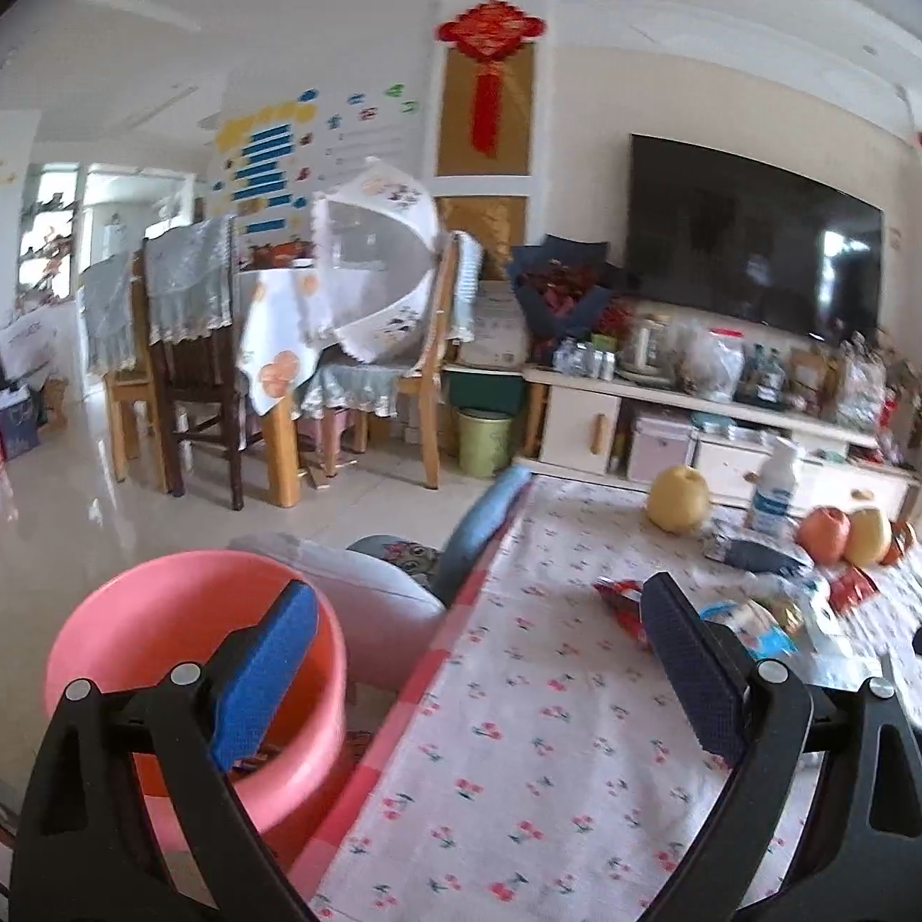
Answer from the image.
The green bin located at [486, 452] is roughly 18.9 cm across.
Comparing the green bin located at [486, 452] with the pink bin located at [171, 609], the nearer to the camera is the pink bin.
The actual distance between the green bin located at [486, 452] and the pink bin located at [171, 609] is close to 142.8 cm.
